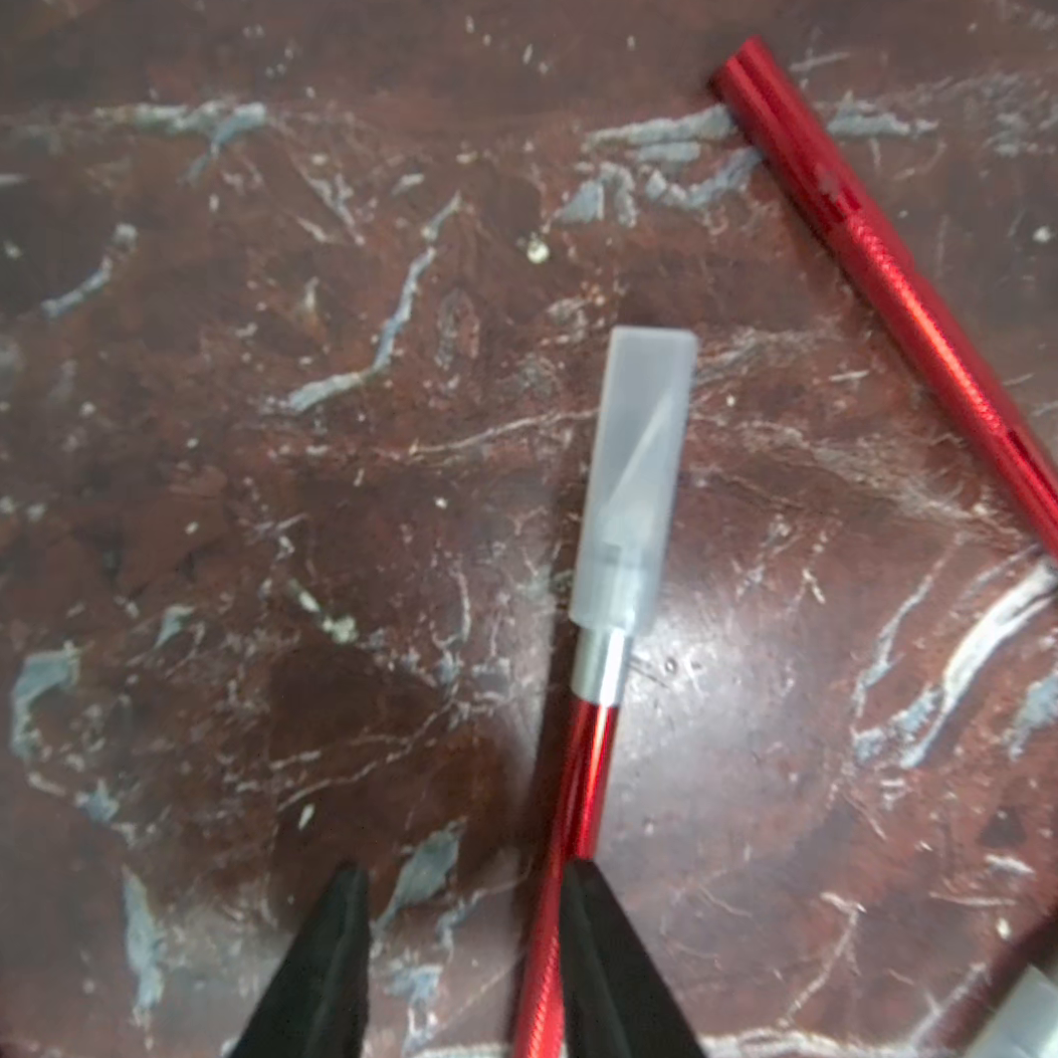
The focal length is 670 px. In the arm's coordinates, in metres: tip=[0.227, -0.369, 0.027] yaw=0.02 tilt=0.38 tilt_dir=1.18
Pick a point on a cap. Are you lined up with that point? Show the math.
Cap: pixel (648, 368)
Spot straight below the gripper: (447, 834)
Offset right in the image ≈ 0.029 m
Offset up in the image ≈ 0.068 m
Image right, in the arm's axes = (cos(yaw), sin(yaw)) = (cos(0.02), sin(0.02)) = (1.000, 0.020)
Image up, in the arm's axes = (-sin(yaw), cos(yaw)) = (-0.020, 1.000)
Move = offset right * image right + offset up * image up = 0.029 * (1.000, 0.020) + 0.068 * (-0.020, 1.000) = (0.028, 0.069) m
Target = tip + move = (0.227, -0.369) + (0.028, 0.069) = (0.255, -0.300) m
Length of the move = sqrt(0.028^2 + 0.069^2) = 0.074 m
Lined up (within 0.02 m)? 0.074 >= 0.02, so no
